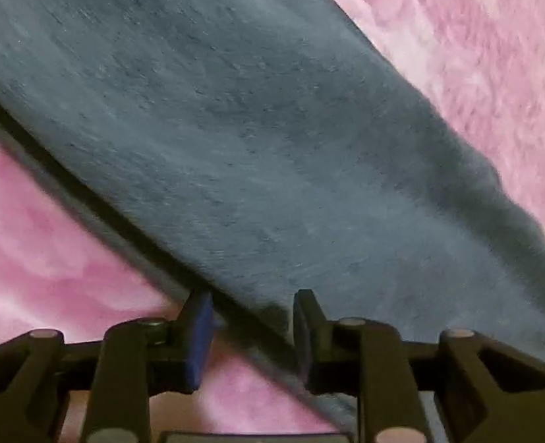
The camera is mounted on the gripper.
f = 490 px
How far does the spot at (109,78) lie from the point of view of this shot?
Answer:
approximately 164 millimetres
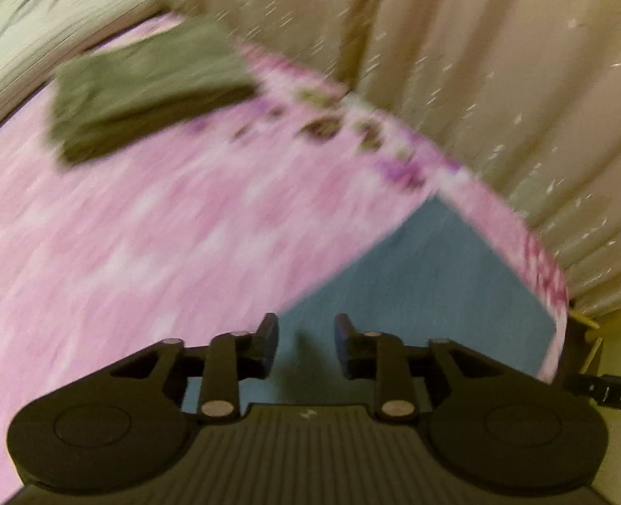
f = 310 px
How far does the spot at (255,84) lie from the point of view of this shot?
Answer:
approximately 350 millimetres
